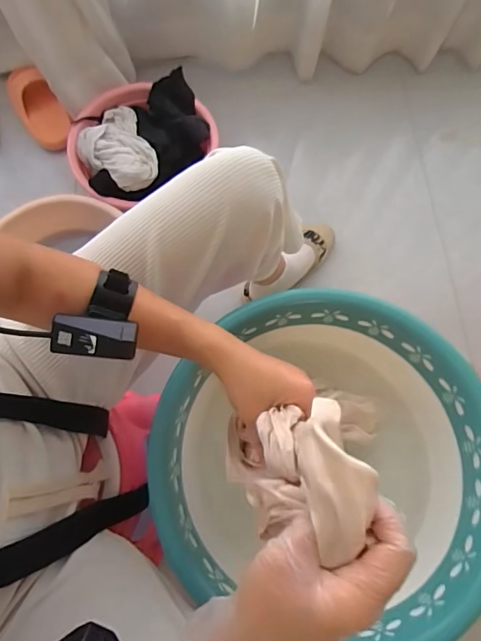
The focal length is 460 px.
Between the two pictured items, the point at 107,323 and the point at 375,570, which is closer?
the point at 375,570

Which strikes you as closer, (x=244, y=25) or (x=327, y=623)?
(x=327, y=623)

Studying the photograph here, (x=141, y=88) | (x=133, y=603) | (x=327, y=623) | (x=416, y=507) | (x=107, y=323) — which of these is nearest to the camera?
(x=327, y=623)

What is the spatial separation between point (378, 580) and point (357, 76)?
114.7 cm

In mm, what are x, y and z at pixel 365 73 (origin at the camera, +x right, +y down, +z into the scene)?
(309, -615, 1109)

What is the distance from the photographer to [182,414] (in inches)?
20.34

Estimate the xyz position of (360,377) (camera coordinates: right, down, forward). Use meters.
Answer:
(0.156, 0.073, 0.611)

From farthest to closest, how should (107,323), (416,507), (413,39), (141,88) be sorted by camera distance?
(413,39)
(141,88)
(416,507)
(107,323)

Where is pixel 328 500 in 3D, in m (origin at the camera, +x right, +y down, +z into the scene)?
(0.050, 0.102, 0.269)

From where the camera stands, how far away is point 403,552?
25.3cm

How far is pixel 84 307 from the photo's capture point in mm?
397

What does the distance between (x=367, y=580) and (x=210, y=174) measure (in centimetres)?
39.9

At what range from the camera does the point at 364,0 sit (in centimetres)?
99.0

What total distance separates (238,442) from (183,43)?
972mm

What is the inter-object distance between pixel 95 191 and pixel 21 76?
35.7cm

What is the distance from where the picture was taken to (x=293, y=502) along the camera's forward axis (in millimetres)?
313

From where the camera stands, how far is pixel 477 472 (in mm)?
518

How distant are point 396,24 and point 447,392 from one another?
92.2 centimetres

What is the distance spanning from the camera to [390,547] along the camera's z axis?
0.26 m

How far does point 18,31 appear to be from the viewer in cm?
81.9

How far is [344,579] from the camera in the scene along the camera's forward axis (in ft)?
0.85

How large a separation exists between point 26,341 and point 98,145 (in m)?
0.53

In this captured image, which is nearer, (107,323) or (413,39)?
(107,323)
